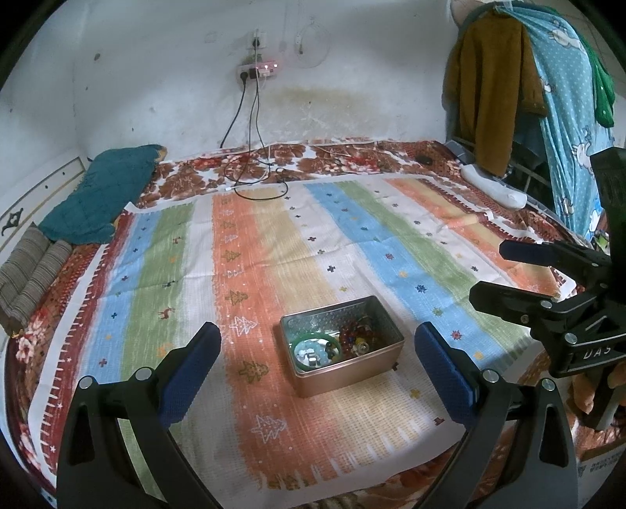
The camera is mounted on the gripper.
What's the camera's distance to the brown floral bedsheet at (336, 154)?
103.6 centimeters.
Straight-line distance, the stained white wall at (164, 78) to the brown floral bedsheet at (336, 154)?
90.6 centimeters.
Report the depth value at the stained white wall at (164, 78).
67.5 centimeters.
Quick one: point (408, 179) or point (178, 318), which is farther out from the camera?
Point (408, 179).
